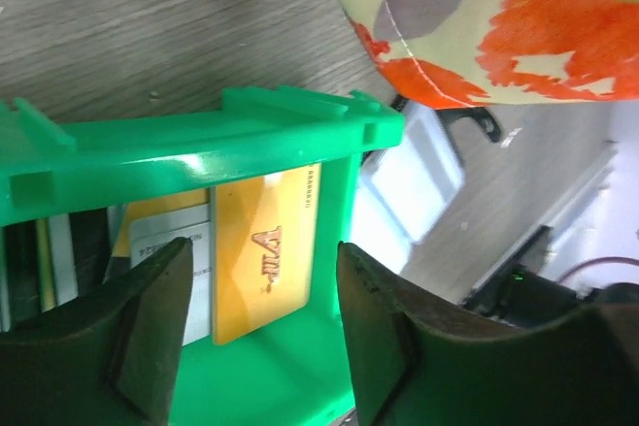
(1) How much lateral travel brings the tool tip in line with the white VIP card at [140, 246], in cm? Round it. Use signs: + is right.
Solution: -4
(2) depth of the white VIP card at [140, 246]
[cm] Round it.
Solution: 15
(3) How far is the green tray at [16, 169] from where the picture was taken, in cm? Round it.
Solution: 8
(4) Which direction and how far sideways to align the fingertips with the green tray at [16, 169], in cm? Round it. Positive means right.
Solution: -4
